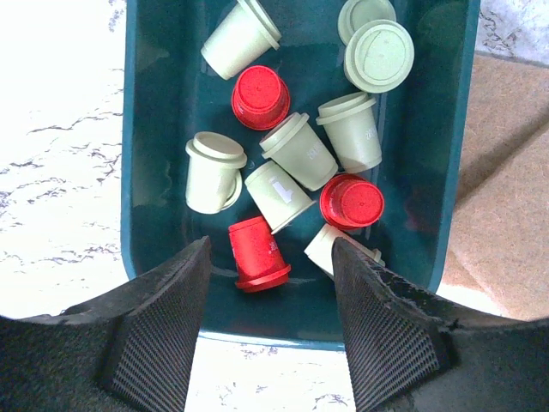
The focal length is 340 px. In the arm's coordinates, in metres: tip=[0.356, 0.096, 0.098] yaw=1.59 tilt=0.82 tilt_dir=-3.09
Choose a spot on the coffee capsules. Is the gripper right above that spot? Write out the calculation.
Coffee capsules: at (299, 150)
Spot straight below the gripper: (271, 231)
Gap right in the image ≈ 0.017 m
Gap up in the image ≈ 0.049 m
Image right, in the arm's axes = (cos(yaw), sin(yaw)) = (cos(1.59), sin(1.59)) = (-0.019, 1.000)
Image up, in the arm's axes = (-sin(yaw), cos(yaw)) = (-1.000, -0.019)
Move = gap right · image right + gap up · image up = 0.017 · (-0.019, 1.000) + 0.049 · (-1.000, -0.019) = (-0.049, 0.016) m
Target = tip + move = (0.356, 0.096) + (-0.049, 0.016) = (0.307, 0.112) m
Distance to move = √((-0.049)² + 0.016²) = 0.052 m
Lined up (within 0.02 m)? 0.052 ≥ 0.02, so no
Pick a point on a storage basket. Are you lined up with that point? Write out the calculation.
Storage basket: at (141, 129)
Spot straight below the gripper: (271, 231)
Gap right in the image ≈ -0.065 m
Gap up in the image ≈ 0.057 m
Image right, in the arm's axes = (cos(yaw), sin(yaw)) = (cos(1.59), sin(1.59)) = (-0.019, 1.000)
Image up, in the arm's axes = (-sin(yaw), cos(yaw)) = (-1.000, -0.019)
Move = gap right · image right + gap up · image up = -0.065 · (-0.019, 1.000) + 0.057 · (-1.000, -0.019) = (-0.056, -0.066) m
Target = tip + move = (0.356, 0.096) + (-0.056, -0.066) = (0.300, 0.030) m
Distance to move = √((-0.056)² + (-0.066)²) = 0.087 m
Lined up (within 0.02 m)? 0.087 ≥ 0.02, so no
